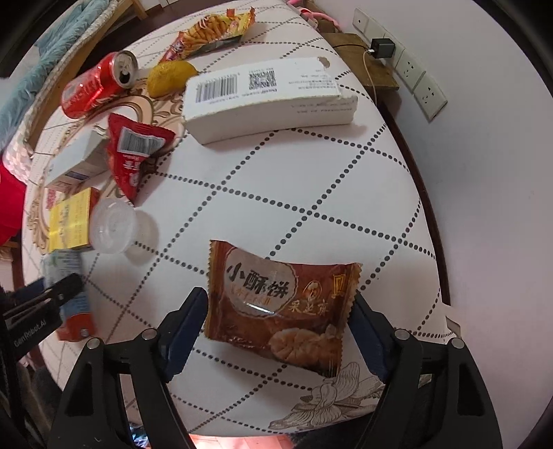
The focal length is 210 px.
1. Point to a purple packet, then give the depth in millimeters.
Not in the image.
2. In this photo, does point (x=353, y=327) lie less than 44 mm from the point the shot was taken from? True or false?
False.
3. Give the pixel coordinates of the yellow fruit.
(x=169, y=78)
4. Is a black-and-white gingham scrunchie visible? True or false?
False.
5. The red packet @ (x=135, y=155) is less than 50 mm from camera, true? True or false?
False.
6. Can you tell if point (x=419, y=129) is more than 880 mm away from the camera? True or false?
False.
